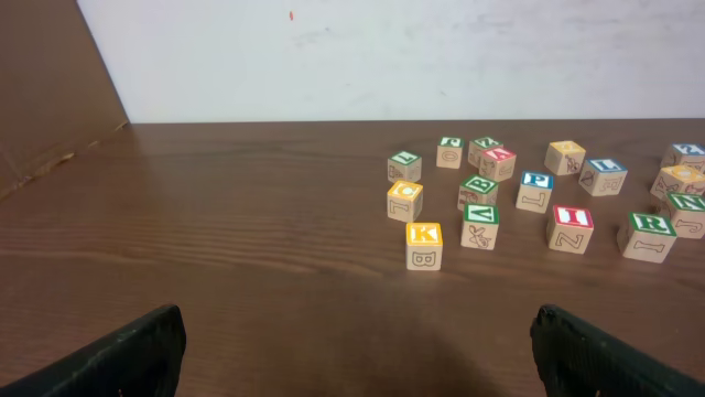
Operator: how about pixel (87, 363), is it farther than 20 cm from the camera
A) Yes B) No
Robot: B
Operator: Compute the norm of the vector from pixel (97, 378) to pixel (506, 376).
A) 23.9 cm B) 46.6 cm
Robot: A
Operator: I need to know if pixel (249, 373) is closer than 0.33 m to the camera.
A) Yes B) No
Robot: A
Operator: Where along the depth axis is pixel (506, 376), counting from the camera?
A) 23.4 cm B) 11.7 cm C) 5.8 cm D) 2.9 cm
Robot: A
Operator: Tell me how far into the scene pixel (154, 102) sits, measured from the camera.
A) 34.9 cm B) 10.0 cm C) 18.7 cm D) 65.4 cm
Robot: D
